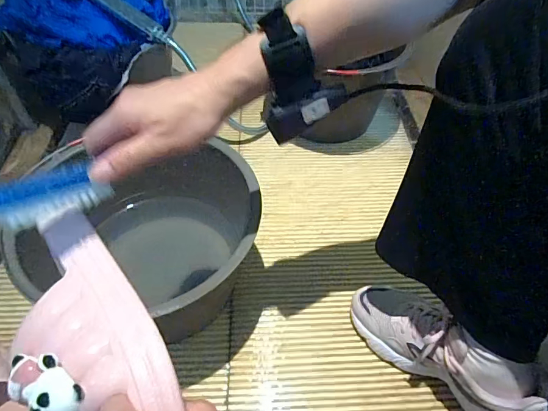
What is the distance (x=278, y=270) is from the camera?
58.2 cm

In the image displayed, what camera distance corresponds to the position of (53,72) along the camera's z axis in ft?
1.915

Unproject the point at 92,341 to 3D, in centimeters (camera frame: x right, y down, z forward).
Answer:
(-11.4, 8.6, 24.8)

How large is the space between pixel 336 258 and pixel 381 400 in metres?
0.207

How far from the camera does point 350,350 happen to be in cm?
50.9

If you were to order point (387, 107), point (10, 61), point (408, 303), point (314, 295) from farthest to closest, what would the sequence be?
point (387, 107) > point (10, 61) > point (314, 295) > point (408, 303)

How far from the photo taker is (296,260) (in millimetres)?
594

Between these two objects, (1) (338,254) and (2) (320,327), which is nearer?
(2) (320,327)

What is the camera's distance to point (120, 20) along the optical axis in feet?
2.101

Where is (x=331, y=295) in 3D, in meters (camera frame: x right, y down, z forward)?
(0.084, 0.130, 0.557)

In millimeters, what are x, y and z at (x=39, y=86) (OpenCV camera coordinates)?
(-347, -177, 590)

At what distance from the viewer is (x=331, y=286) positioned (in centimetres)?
56.7

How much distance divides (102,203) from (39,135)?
58.6 cm

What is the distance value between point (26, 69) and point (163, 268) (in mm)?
354

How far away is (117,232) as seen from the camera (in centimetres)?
56.3

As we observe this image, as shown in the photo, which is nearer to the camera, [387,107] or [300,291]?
[300,291]

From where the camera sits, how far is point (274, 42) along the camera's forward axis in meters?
0.284

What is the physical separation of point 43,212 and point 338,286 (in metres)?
0.407

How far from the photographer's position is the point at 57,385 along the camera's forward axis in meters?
0.231

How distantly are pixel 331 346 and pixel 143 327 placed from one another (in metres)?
0.325

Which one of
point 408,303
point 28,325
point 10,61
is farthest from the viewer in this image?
point 10,61

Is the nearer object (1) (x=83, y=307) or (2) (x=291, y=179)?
(1) (x=83, y=307)

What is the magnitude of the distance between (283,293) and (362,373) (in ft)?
0.491
